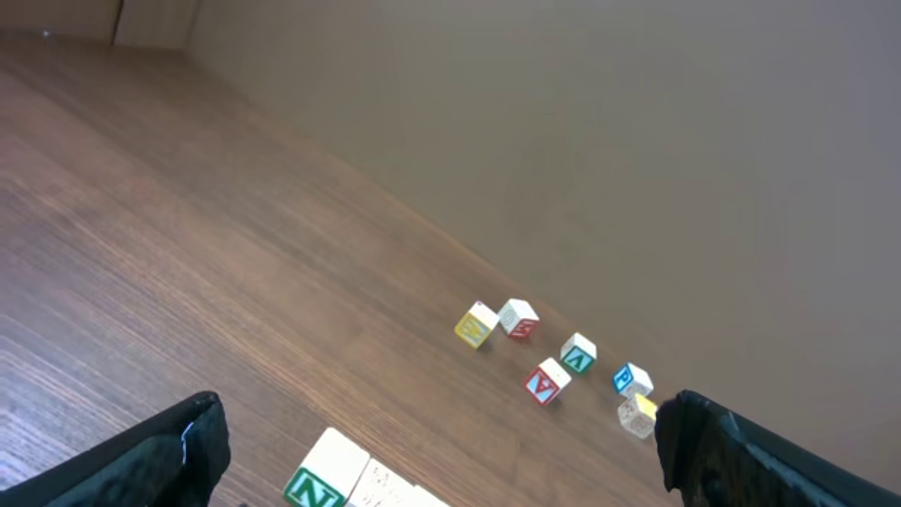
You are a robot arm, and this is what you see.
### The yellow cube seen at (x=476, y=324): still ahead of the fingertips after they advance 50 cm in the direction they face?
no

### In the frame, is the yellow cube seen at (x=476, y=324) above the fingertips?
yes

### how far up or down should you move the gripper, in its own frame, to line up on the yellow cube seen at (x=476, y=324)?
7.3 in down

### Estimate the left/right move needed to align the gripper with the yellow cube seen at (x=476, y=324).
0.9 in to the right

